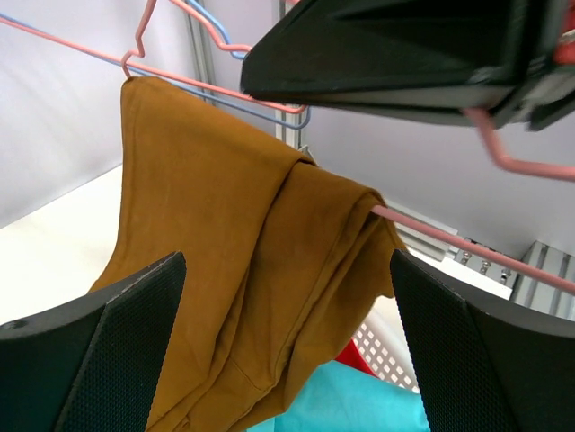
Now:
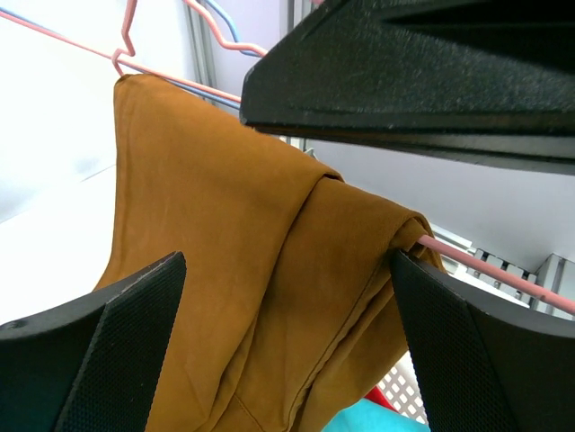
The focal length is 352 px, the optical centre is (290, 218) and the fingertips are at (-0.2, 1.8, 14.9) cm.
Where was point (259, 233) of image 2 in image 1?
[247, 212]
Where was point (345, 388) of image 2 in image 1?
[322, 345]
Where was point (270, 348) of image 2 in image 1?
[257, 313]
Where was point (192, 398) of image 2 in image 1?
[193, 361]
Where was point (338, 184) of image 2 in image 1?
[310, 167]
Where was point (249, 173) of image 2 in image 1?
[237, 160]
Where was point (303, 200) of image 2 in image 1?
[281, 181]
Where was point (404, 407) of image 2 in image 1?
[381, 367]
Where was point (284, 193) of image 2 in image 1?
[266, 175]
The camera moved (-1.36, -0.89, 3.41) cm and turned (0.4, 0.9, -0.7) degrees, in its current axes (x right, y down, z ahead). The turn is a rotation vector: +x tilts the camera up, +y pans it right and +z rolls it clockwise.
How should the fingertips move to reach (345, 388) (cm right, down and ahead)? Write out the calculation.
Match in image 1: (322, 345)
Lens distortion: small
Corrected for the turn = (322, 345) rotated by (-0.4, -0.9, 0.7) degrees = (315, 348)
Disparity in y = 348 - 388 = -40 px
Pixels from centre = 348 - 218 = 130 px
Depth = (focal length * move down - pixels from centre * move ahead) / disparity = (352 * (-0.89) - 130 * 3.41) / (-40) = (-313.28 - 443.3) / (-40) = -756.58 / (-40) = 18.9 cm
Right of the camera = (x - centre x) * depth / focal length = (345 - 290) * 18.9 / 352 = 3.0 cm
Down from the camera = (y - centre y) * depth / focal length = (388 - 218) * 18.9 / 352 = 9.1 cm
From the fingertips = (right, down, depth) - fingertips = (3.0, 9.1, 18.9) - (-0.2, 1.8, 14.9) = (3.2, 7.3, 4.0) cm
Between the fingers? no
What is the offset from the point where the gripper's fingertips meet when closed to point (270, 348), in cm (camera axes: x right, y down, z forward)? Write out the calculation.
Match in image 1: (257, 313)
Lens distortion: small
Corrected for the turn = (257, 313) rotated by (-0.4, -0.9, 0.7) degrees = (250, 315)
Disparity in y = 315 - 348 = -33 px
Pixels from centre = 315 - 218 = 97 px
Depth = (focal length * move down - pixels from centre * move ahead) / disparity = (352 * (-0.89) - 97 * 3.41) / (-33) = (-313.28 - 330.77) / (-33) = -644.05 / (-33) = 19.5 cm
Right of the camera = (x - centre x) * depth / focal length = (270 - 290) * 19.5 / 352 = -1.1 cm
Down from the camera = (y - centre y) * depth / focal length = (348 - 218) * 19.5 / 352 = 7.2 cm
From the fingertips = (right, down, depth) - fingertips = (-1.1, 7.2, 19.5) - (-0.2, 1.8, 14.9) = (-0.9, 5.4, 4.6) cm
Between the fingers? no
